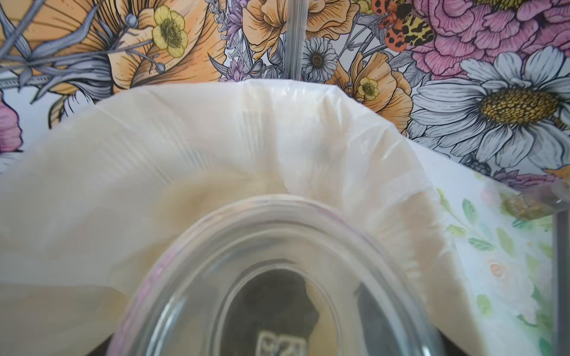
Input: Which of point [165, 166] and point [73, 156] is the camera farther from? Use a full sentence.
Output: From the camera's viewpoint, the farther of point [165, 166] and point [73, 156] is point [165, 166].
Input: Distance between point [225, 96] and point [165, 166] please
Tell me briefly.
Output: Straight-line distance, point [225, 96] to point [165, 166]: 9.5 centimetres.
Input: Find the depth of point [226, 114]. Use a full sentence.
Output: Point [226, 114] lies at roughly 17.3 centimetres from the camera.
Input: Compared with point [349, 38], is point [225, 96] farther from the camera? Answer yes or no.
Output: no
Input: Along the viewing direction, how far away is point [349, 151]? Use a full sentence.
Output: From the viewpoint of this photo, point [349, 151] is 15.0 centimetres away.
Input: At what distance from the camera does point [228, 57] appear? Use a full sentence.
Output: In this image, the depth of point [228, 57] is roughly 42.6 centimetres.
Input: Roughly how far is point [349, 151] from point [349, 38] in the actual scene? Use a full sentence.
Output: Going straight from point [349, 151] to point [349, 38] covers 48.1 centimetres.
